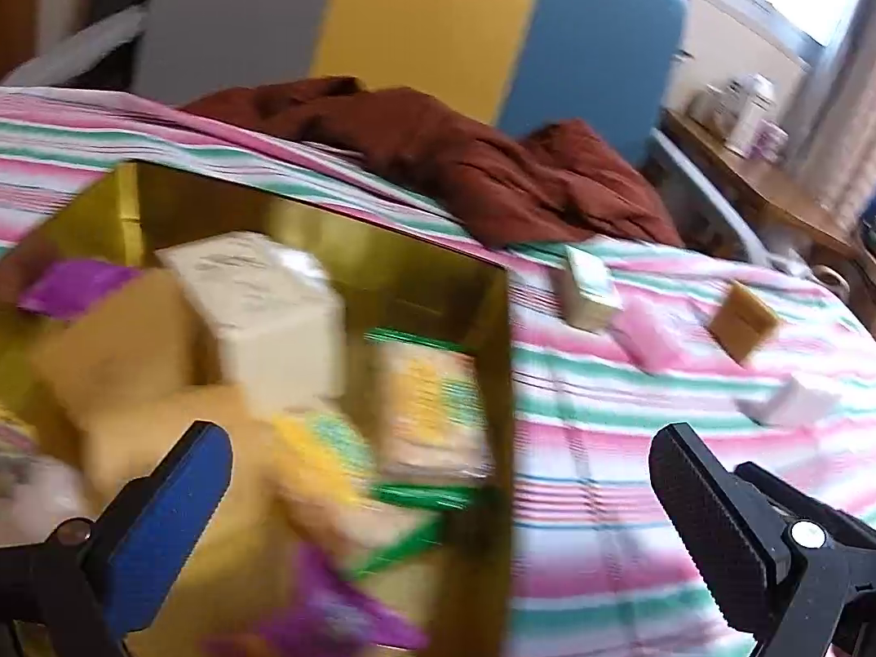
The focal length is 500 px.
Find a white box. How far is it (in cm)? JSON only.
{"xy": [793, 399], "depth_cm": 35.2}
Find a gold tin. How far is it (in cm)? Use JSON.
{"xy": [490, 358], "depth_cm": 28.6}
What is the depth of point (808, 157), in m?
1.348
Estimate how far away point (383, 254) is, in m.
0.313
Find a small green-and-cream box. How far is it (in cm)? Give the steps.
Position in the image: (590, 286)
Endpoints: (556, 298), (613, 279)
Size in the image = sqrt((613 - 556)^2 + (298 - 279)^2) = 60 px
Real size ≈ 5.0 cm
Distance = focal length * real size / size in the image = 500 * 5.0 / 60 = 41.7 cm
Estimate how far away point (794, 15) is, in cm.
122.1
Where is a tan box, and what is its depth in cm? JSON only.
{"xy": [745, 317], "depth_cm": 43.1}
